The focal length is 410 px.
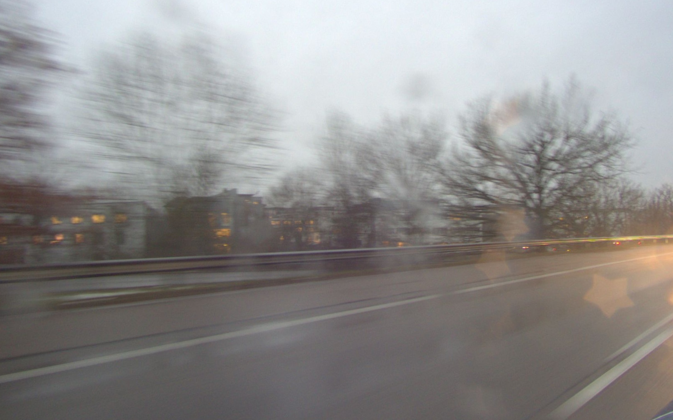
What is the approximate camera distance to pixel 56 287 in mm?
18849

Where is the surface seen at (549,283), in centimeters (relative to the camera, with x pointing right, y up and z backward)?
(535, -178, -1040)

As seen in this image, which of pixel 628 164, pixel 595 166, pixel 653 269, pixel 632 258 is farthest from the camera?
pixel 628 164

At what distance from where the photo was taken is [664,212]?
49.0 meters

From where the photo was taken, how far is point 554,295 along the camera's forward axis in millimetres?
8597

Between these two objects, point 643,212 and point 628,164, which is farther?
point 643,212

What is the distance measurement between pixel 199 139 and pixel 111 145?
274 cm

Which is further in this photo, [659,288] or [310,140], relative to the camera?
[310,140]

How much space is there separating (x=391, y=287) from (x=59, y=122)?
10765 mm

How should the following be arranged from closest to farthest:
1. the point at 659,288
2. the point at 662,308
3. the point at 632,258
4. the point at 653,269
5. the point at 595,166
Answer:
the point at 662,308, the point at 659,288, the point at 653,269, the point at 632,258, the point at 595,166

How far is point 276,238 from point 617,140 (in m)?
33.3

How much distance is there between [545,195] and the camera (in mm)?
29258

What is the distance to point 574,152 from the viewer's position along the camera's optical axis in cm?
2730

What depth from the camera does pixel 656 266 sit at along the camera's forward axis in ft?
48.9

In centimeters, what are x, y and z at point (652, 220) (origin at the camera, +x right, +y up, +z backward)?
(3687, -120, -4874)

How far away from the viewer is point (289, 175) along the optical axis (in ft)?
122

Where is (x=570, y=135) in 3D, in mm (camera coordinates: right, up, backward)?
(14335, 4377, -25564)

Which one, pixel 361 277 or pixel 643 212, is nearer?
pixel 361 277

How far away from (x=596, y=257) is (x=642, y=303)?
12131 millimetres

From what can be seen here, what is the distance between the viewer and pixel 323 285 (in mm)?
9909

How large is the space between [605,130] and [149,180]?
2883 centimetres

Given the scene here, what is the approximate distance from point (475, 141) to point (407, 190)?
5.36 meters

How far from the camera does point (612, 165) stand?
27.9 meters
